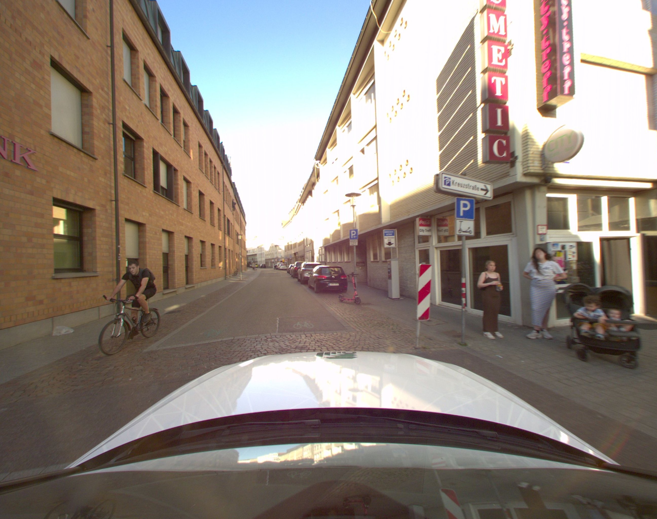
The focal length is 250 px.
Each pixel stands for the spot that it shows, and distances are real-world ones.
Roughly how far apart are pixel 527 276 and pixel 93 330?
10979mm

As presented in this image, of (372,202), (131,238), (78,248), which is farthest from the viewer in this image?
(372,202)

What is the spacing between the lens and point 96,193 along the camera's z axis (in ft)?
26.4

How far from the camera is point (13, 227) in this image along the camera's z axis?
215 inches

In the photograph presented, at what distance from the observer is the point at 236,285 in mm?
18835

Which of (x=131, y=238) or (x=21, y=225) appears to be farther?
(x=131, y=238)

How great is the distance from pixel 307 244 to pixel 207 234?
20335mm

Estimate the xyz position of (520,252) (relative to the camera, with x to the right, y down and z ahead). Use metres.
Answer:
(4.26, -0.13, 5.59)

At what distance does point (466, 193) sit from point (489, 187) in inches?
27.4

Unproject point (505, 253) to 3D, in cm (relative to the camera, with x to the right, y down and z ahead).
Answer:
(425, -12, 606)

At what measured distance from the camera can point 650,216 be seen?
5.92 metres

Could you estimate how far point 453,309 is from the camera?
7.62 meters

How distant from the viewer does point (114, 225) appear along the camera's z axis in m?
8.81

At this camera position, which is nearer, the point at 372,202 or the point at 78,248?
the point at 78,248

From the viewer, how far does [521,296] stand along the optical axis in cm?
560

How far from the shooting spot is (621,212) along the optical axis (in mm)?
6379

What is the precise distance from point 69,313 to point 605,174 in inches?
542

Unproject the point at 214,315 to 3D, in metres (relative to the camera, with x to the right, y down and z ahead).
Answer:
(-3.76, 1.80, 7.78)

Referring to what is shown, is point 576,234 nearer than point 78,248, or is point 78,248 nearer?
point 576,234

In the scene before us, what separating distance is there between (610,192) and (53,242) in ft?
46.6

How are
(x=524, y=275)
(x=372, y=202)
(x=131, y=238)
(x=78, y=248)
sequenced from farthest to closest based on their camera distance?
1. (x=372, y=202)
2. (x=131, y=238)
3. (x=78, y=248)
4. (x=524, y=275)

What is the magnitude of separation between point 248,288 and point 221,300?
15.3 ft

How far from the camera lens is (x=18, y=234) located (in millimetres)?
5566
